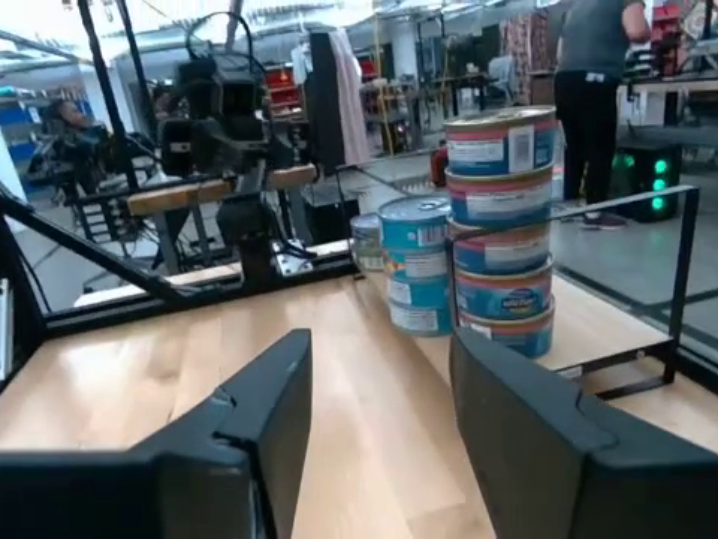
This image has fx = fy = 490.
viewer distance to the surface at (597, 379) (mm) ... 456
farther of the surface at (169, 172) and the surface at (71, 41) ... surface at (71, 41)
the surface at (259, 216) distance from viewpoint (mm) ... 737
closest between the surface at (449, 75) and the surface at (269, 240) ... surface at (269, 240)
